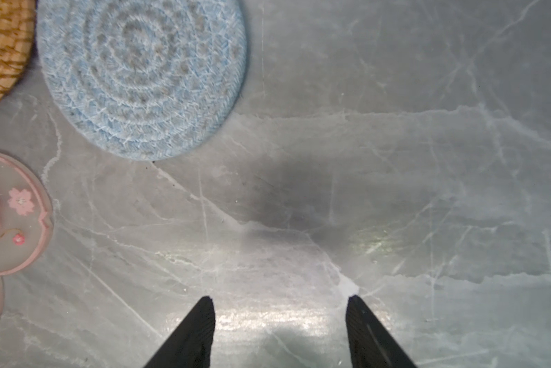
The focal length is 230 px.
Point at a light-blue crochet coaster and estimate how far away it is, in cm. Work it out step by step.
Location: (141, 39)
Edge pixels: (42, 67), (244, 67)
Size in pixels = 244 - 42 = 202 px
Actual size ≈ 10.7 cm
Depth = focal length × actual size / size in pixels = 230 × 10.7 / 202 = 12.2 cm
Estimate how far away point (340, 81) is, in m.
0.114
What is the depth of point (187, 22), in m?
0.114
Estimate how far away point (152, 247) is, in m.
0.129
